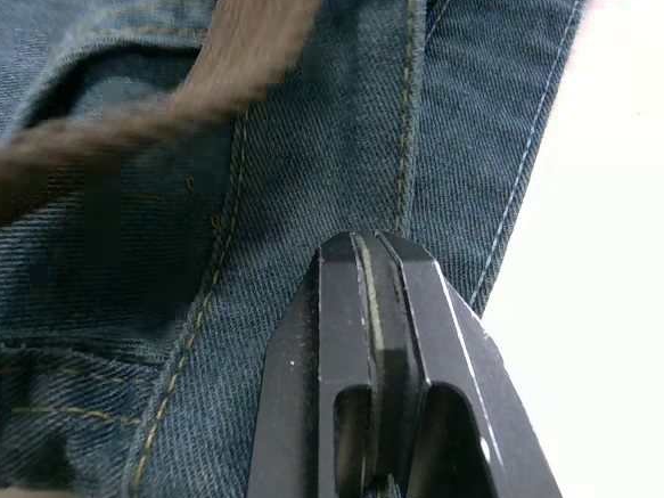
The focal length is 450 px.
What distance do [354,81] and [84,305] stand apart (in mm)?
78

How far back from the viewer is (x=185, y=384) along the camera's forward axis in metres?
0.083

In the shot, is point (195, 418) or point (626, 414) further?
point (626, 414)

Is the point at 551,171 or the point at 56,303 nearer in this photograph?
the point at 56,303

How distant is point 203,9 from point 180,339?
0.083 m

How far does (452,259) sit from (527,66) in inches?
2.66

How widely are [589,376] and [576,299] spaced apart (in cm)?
1.8

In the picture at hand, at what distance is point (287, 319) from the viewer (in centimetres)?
6.6

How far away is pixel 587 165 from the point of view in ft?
0.406

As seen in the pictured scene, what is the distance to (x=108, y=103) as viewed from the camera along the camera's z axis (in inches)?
4.18

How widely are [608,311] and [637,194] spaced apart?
0.038 m

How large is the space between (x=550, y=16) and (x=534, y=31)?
10mm

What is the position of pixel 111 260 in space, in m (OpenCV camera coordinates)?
(-0.044, 0.002, 0.089)

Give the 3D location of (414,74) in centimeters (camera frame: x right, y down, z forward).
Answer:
(1.9, -4.2, 10.6)

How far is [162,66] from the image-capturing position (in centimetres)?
11.0

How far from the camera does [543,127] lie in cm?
12.3

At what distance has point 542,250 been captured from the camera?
0.112 m

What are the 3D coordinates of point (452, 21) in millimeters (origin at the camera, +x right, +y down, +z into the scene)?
(35, -65, 126)

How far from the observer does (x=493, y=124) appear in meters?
0.117

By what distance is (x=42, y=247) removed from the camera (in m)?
0.083
